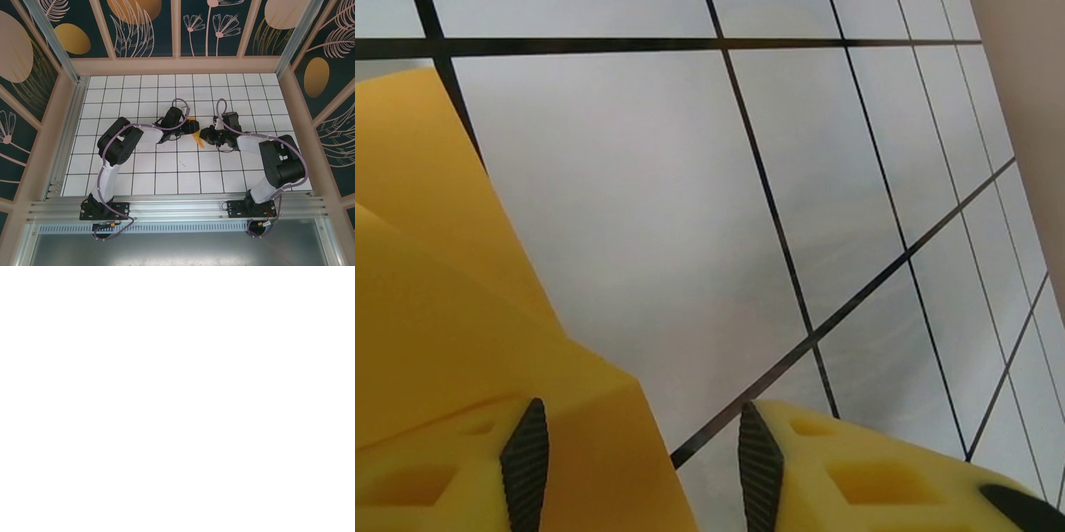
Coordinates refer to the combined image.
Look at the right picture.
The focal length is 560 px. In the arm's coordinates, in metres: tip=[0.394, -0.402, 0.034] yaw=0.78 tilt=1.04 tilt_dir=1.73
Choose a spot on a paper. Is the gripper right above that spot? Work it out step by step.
Paper: at (355, 303)
Spot straight below the gripper: (596, 423)
Offset right in the picture ≈ -0.043 m
Offset up in the picture ≈ 0.017 m
Picture right, in the arm's axes = (cos(yaw), sin(yaw)) = (cos(0.78), sin(0.78)) = (0.711, 0.703)
Picture up, in the arm's axes = (-sin(yaw), cos(yaw)) = (-0.703, 0.711)
Move = offset right × picture right + offset up × picture up = -0.043 × (0.711, 0.703) + 0.017 × (-0.703, 0.711) = (-0.043, -0.018) m
Target = tip + move = (0.394, -0.402) + (-0.043, -0.018) = (0.351, -0.420) m
Distance to move = √((-0.043)² + (-0.018)²) = 0.047 m
Lined up (within 0.02 m)? 0.047 ≥ 0.02, so no
